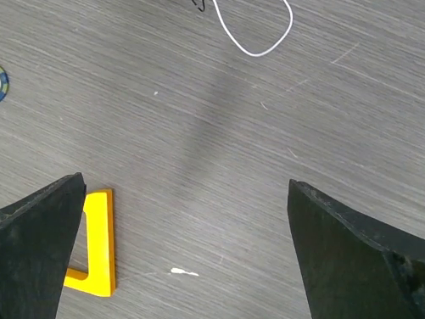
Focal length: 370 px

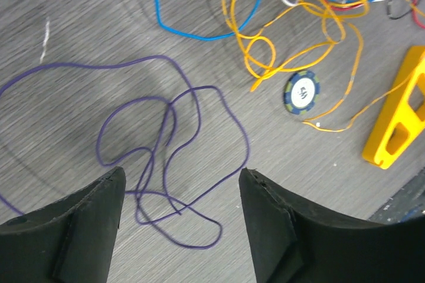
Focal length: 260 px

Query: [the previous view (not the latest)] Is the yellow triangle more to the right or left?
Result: left
